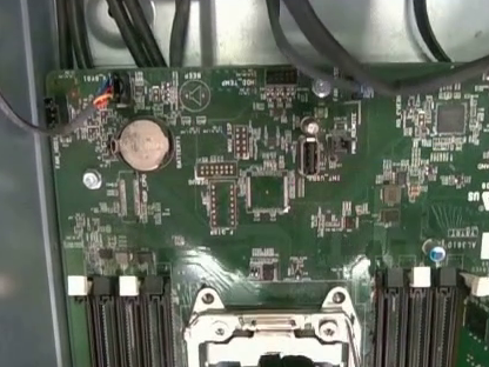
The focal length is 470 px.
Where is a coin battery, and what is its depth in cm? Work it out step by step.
Location: (143, 145)
Edges: (125, 126), (161, 163)
Apparent size = √((161 - 125)² + (163 - 126)²) = 52 px
Physical size ≈ 2.0 cm
Distance from the camera = focal length · physical size / apparent size = 470 · 2.0 / 52 = 18.1 cm
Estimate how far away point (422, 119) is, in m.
0.186
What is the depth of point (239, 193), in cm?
19.3
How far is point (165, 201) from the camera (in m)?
0.194
